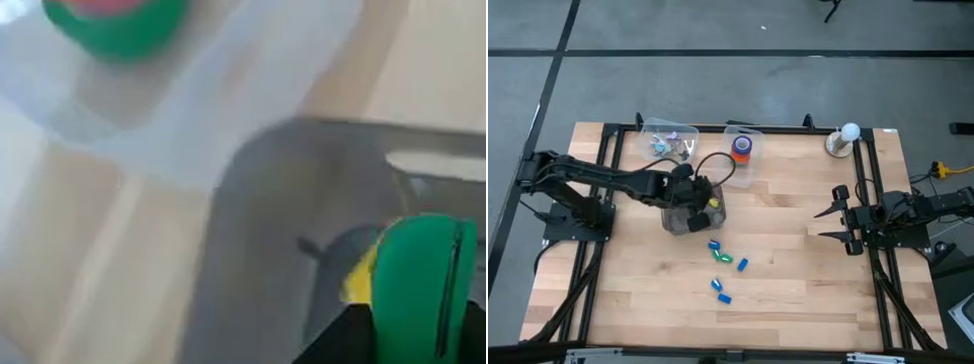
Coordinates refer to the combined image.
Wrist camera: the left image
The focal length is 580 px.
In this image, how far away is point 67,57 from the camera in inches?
12.25

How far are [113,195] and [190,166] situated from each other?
49 mm

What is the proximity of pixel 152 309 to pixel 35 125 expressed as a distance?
0.113 meters

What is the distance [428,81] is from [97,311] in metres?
0.174

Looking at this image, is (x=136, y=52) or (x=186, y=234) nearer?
(x=186, y=234)

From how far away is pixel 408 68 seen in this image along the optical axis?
0.802ft

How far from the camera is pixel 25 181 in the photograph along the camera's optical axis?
0.975 ft

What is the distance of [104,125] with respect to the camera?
0.954 feet

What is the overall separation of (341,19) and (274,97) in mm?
47

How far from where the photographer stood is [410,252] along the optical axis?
9.1 cm

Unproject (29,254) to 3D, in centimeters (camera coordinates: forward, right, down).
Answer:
(28.4, -9.5, 3.4)

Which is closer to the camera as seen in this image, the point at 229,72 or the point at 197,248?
the point at 229,72

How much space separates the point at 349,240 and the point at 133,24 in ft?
0.444

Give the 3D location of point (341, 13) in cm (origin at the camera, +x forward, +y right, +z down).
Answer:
(26.2, 4.5, -7.6)

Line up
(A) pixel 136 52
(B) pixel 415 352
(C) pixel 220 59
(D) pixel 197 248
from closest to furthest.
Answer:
(B) pixel 415 352, (C) pixel 220 59, (D) pixel 197 248, (A) pixel 136 52

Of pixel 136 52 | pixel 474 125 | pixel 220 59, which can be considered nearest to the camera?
pixel 220 59

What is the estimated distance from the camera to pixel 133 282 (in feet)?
0.856

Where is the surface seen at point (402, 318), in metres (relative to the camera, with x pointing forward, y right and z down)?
(0.089, 0.026, 0.022)

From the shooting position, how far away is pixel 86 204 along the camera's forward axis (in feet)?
0.924

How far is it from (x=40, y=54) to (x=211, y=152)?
4.57 inches

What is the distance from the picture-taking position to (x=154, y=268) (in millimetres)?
260

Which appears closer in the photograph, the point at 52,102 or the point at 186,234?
the point at 186,234

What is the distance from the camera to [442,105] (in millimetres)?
234
